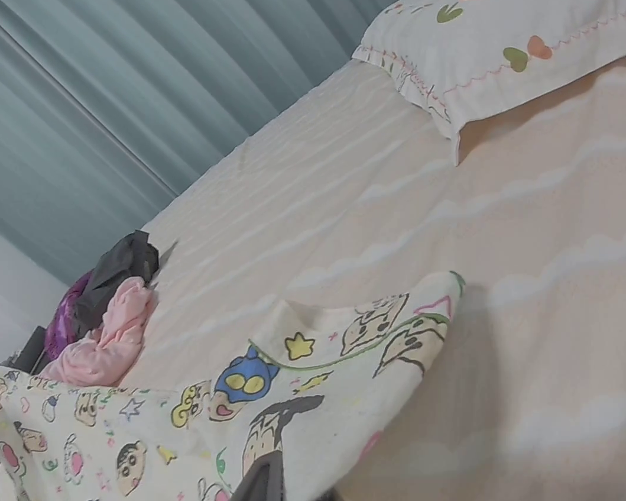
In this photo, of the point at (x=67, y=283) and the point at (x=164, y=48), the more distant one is the point at (x=67, y=283).
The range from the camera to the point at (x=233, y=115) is 4.6 feet.
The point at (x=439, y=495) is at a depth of 0.3 feet.
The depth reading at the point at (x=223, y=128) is 4.7 feet.
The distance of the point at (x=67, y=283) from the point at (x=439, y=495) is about 10.0 feet.
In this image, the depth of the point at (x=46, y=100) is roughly 4.1 feet.
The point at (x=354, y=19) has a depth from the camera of 3.8 feet.
